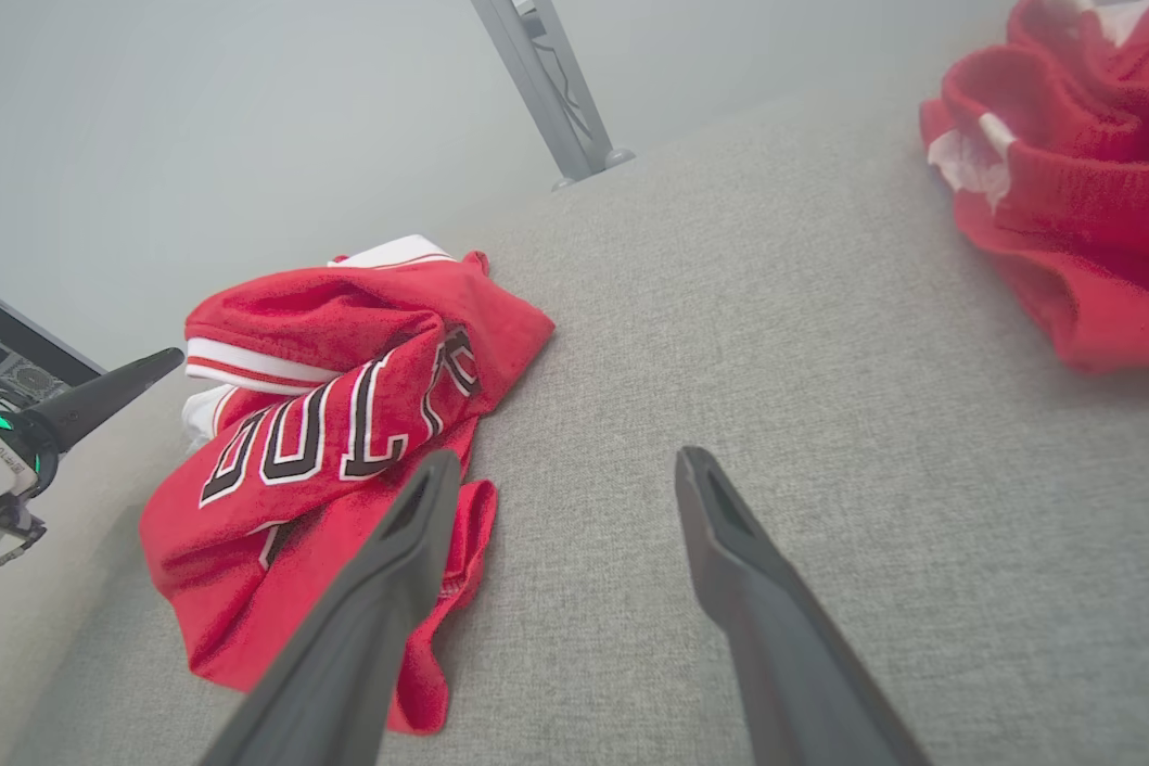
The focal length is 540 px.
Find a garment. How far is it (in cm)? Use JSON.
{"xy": [374, 346], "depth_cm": 21.9}
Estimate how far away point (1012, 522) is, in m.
0.12
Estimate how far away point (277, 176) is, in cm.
70.3
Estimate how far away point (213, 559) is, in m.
0.22
